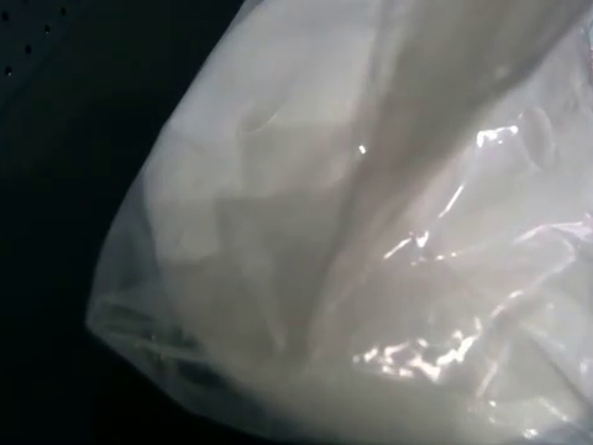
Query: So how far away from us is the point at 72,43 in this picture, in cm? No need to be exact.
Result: Measured from the camera, the point at 72,43 is 34 cm away.
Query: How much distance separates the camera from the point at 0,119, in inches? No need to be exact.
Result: Along the camera's viewing axis, the point at 0,119 is 12 in out.
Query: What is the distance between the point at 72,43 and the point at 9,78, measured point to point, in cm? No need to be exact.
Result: The real-world distance between the point at 72,43 and the point at 9,78 is approximately 6 cm.
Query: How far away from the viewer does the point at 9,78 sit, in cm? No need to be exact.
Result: Seen from the camera, the point at 9,78 lies at a depth of 31 cm.
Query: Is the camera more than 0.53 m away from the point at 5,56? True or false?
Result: False.
